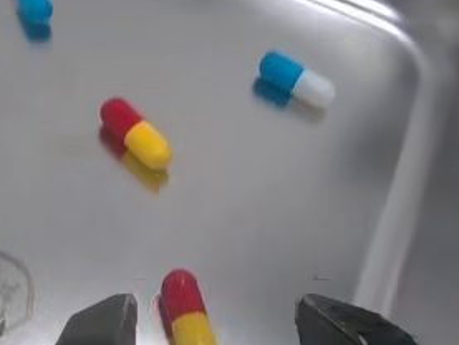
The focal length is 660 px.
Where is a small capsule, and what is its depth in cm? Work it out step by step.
Location: (123, 121)
Edges: (105, 103), (167, 165)
Apparent size = √((167 - 105)² + (165 - 103)²) = 88 px
Physical size ≈ 2.0 cm
Distance from the camera = focal length · physical size / apparent size = 660 · 2.0 / 88 = 15.0 cm
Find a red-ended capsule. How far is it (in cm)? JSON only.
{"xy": [183, 302], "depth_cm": 12.3}
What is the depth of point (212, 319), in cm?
13.0
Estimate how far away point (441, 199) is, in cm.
14.7
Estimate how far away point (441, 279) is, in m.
0.13
